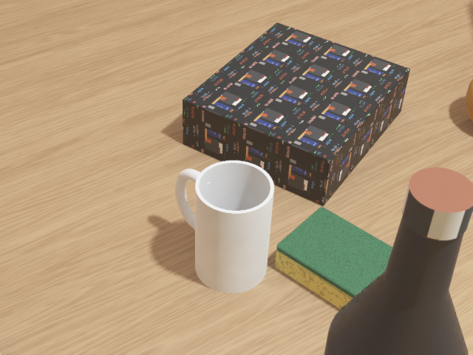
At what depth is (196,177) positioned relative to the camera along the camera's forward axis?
66.7cm

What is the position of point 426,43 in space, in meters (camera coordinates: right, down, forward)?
(0.250, -0.177, 1.013)

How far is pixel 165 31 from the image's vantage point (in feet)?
3.318

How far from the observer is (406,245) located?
13.88 inches

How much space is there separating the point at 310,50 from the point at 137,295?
361 millimetres

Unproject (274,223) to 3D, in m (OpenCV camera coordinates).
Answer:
(0.037, 0.045, 0.748)

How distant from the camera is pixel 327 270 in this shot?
2.184 feet

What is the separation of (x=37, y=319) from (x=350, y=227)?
289mm

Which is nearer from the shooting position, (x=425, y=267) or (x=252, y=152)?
(x=425, y=267)

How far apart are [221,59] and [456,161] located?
0.318 metres

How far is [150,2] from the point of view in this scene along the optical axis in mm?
1068

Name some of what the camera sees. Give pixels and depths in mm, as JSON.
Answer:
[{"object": "sponge", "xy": [332, 257], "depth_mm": 678}, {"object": "box", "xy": [295, 109], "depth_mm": 788}]

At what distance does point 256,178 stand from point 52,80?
1.200 ft

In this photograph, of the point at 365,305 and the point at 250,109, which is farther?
the point at 250,109

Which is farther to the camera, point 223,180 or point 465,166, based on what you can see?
point 465,166

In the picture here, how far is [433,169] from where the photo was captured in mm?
350

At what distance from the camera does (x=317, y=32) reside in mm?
1023

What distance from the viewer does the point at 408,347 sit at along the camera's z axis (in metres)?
0.377
